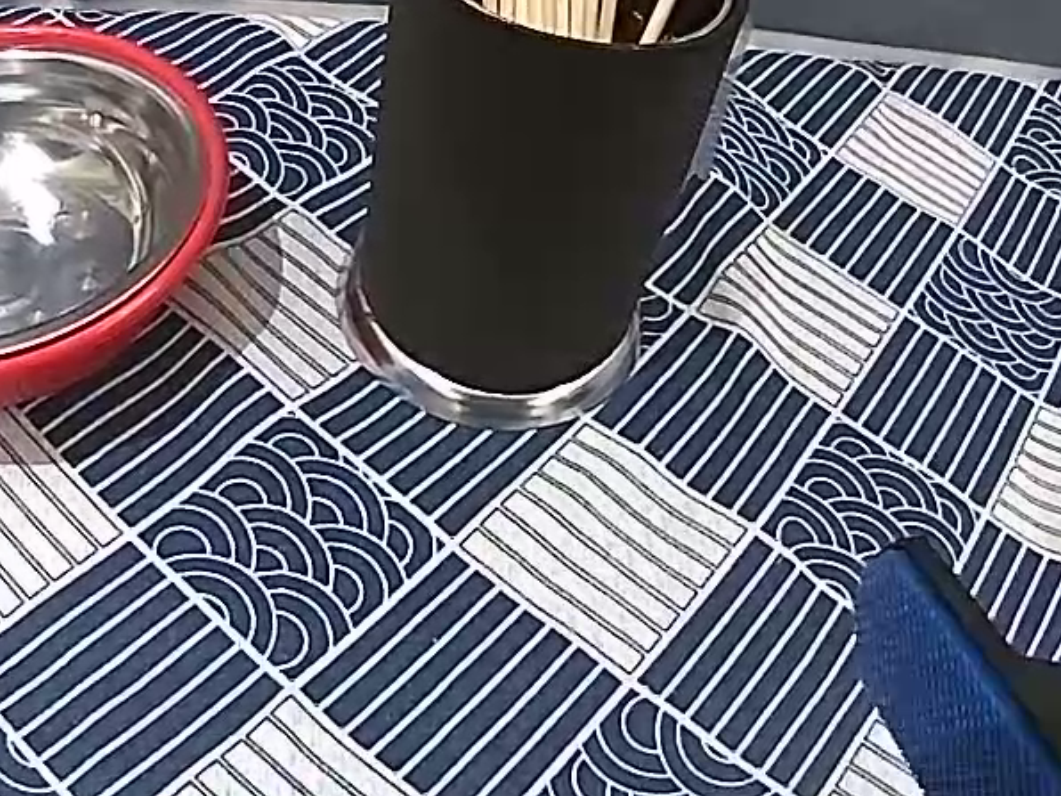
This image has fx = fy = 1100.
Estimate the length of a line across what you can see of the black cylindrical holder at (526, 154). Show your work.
Physical size: about 9.8 cm
Opposite edges: (378, 122), (678, 198)
Size in the image = sqrt((678 - 378)^2 + (198 - 122)^2) = 309 px
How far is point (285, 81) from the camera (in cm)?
51.1
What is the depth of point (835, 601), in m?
0.35
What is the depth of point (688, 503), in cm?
37.5
